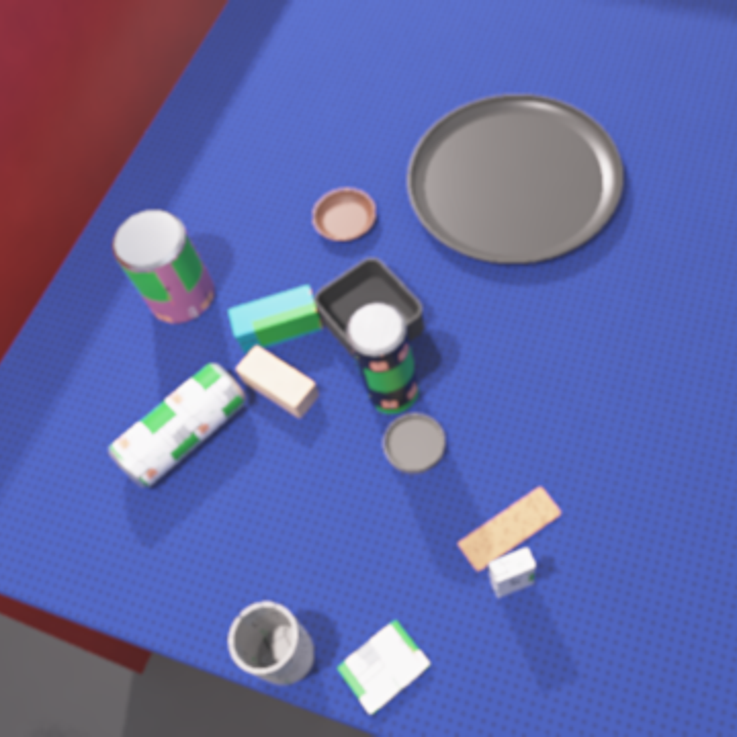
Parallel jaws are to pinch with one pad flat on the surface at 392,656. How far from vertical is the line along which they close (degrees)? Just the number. 0
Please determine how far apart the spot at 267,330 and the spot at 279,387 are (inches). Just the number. 2.7
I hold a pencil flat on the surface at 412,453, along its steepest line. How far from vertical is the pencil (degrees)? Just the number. 90
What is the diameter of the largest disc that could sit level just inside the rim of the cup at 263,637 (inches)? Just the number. 2.0
